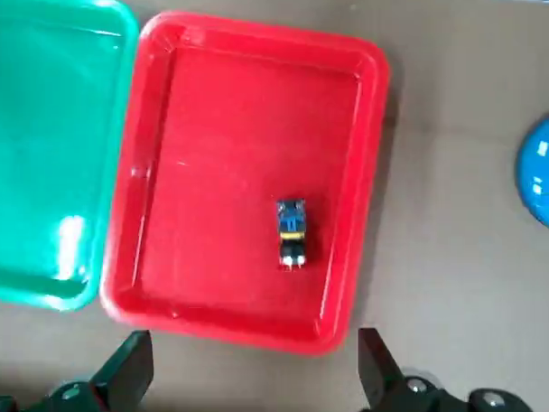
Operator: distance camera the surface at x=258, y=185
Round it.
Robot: 39 centimeters, roughly.
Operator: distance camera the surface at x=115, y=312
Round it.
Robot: 37 centimeters, roughly.
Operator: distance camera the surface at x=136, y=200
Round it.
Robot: 38 centimeters, roughly.
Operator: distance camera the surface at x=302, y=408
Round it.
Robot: 39 centimeters, roughly.
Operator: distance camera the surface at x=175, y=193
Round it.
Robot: 39 centimeters, roughly.
